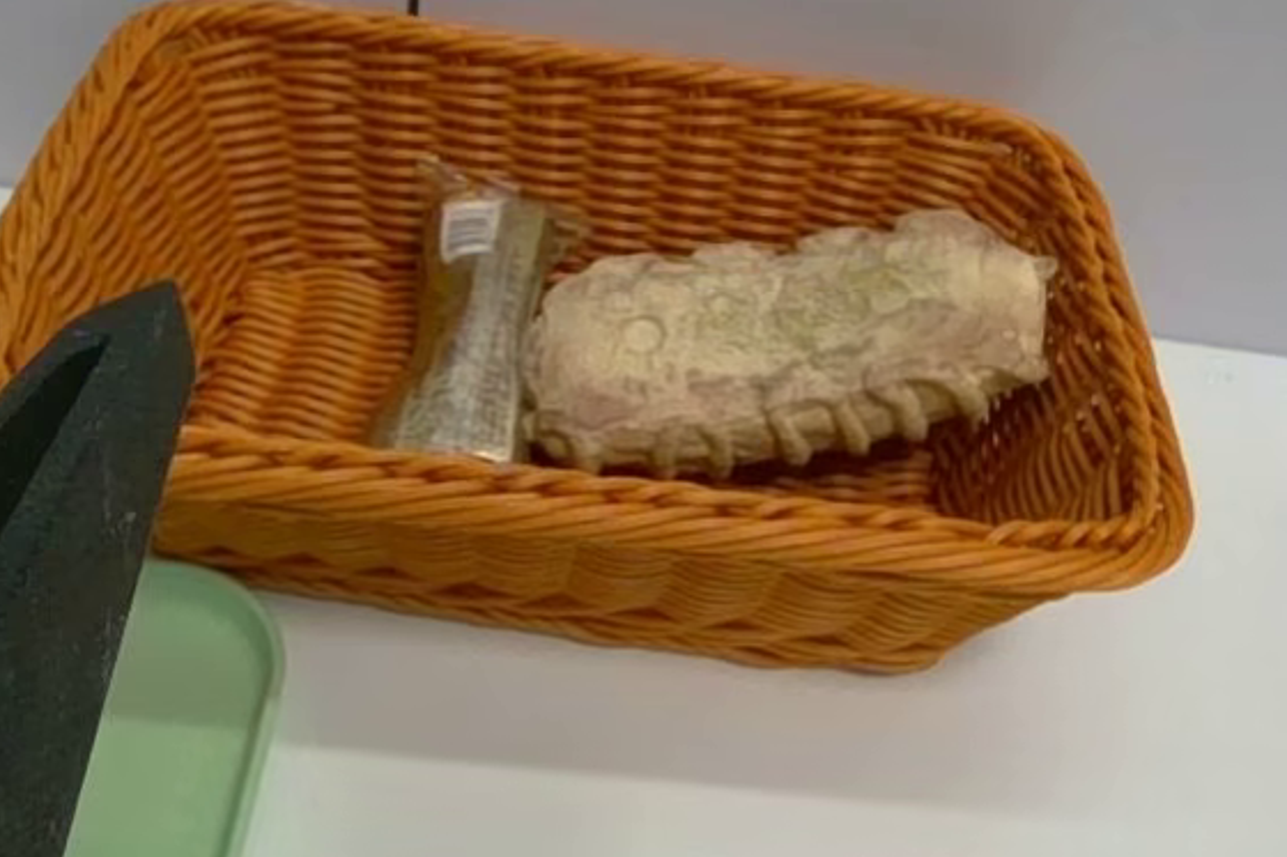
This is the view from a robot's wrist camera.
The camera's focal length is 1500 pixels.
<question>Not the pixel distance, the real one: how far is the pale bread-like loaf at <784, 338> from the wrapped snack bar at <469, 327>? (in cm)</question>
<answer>8.7 centimeters.</answer>
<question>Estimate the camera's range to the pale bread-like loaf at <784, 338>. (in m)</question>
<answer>0.416 meters.</answer>
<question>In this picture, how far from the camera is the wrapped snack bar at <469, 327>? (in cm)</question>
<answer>41.4 centimeters.</answer>
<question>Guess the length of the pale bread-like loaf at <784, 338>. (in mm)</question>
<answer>144 millimeters.</answer>
